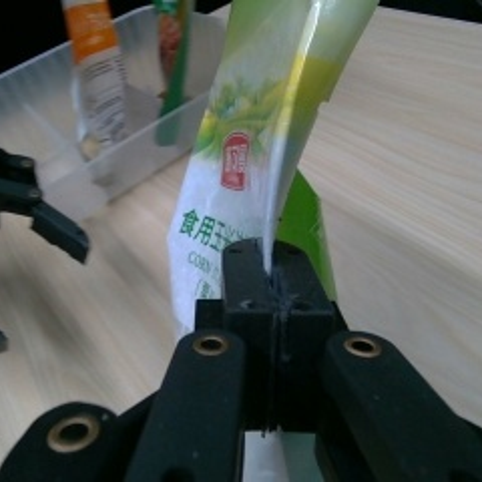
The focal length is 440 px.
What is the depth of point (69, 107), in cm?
45.2
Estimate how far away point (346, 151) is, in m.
0.369
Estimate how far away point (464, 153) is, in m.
0.336
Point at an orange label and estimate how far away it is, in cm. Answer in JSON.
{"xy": [91, 31], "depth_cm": 35.8}
